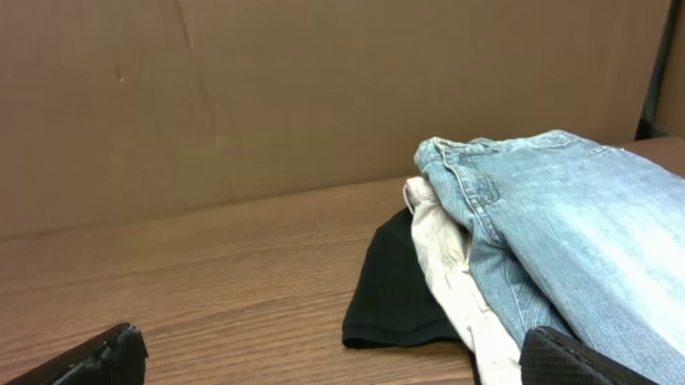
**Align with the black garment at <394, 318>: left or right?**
Right.

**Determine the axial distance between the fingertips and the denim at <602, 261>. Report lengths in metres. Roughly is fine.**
0.19 metres.

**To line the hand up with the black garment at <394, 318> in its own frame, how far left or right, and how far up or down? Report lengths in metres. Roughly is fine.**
Right: 0.05 metres, down: 0.17 metres.

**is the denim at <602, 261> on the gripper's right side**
Yes.

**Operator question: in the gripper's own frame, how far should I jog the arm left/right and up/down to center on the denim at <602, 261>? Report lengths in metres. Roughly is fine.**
Right: 0.21 metres, down: 0.10 metres.

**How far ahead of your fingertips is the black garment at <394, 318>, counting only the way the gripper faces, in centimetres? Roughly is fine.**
20 centimetres.

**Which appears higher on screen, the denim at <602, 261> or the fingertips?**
The denim at <602, 261>.

